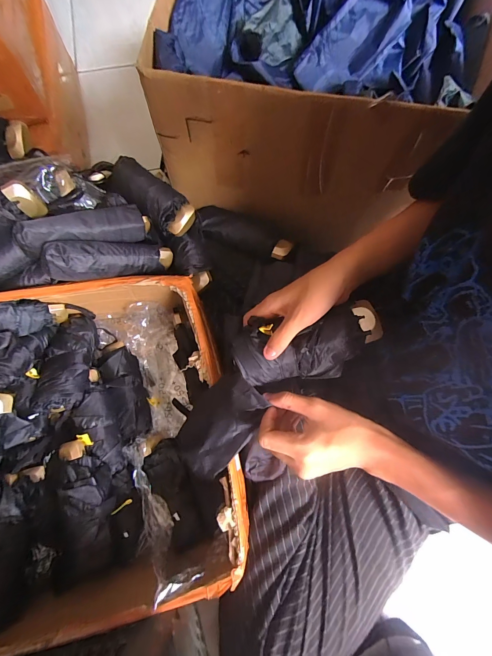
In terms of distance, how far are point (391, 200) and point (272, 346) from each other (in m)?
0.311

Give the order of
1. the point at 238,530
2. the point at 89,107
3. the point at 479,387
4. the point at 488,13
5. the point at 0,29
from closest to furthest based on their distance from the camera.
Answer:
the point at 479,387, the point at 238,530, the point at 488,13, the point at 0,29, the point at 89,107

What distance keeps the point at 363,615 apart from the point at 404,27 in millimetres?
768

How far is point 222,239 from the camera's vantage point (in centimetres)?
49.6

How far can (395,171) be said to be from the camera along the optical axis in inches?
15.71

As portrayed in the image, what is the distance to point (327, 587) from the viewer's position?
355mm

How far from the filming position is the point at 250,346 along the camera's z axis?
1.069ft

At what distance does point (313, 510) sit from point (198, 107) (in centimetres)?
53.7

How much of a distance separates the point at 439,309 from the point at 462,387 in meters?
0.071

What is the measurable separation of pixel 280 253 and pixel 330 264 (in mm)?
180

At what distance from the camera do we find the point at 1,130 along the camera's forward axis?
0.420 m

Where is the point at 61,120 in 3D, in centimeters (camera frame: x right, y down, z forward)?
(-37.3, -42.0, 59.4)

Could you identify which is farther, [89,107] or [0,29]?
[89,107]

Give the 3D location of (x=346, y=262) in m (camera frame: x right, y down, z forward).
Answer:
(0.105, -0.068, 0.305)

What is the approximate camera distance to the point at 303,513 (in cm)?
38.8

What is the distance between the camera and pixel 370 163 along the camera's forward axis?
15.49 inches

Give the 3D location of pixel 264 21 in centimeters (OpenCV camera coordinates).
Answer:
(2.5, -40.9, 39.1)

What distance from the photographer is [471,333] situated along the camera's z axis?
0.804 ft

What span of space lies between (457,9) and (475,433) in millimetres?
570

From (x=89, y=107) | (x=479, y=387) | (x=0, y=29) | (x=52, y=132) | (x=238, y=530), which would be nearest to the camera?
(x=479, y=387)

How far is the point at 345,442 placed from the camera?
282mm

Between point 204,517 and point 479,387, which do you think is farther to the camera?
point 204,517

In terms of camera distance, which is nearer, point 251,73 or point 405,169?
point 405,169
